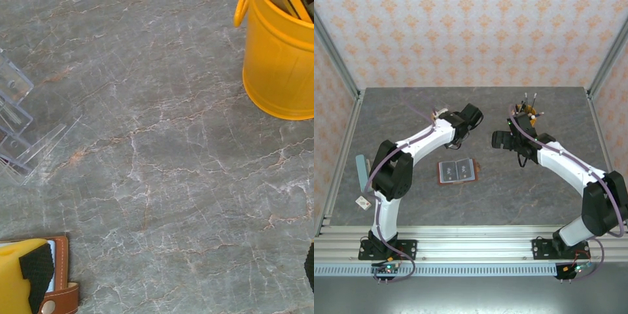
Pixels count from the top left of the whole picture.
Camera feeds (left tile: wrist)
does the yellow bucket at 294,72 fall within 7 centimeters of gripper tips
No.

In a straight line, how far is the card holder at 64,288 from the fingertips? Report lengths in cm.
18.4 centimeters.

